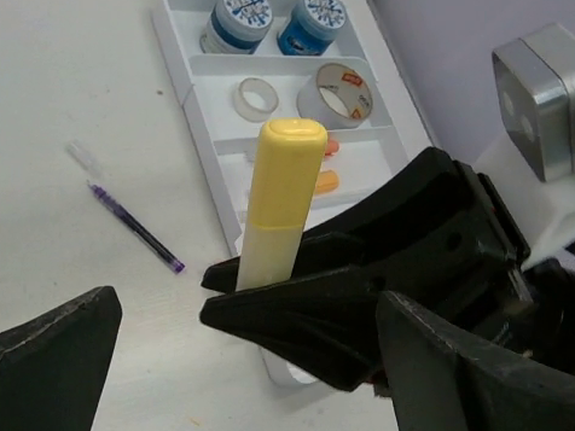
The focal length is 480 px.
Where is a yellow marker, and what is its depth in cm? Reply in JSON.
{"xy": [291, 143], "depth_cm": 15.6}
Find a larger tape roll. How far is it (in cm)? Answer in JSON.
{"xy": [335, 98], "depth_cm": 61.4}
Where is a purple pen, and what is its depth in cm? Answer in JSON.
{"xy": [98, 191], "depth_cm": 44.8}
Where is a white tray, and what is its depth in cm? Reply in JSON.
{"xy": [372, 155], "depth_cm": 62.3}
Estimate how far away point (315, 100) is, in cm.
56.4
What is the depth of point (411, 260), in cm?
18.0
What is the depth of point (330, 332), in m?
0.21
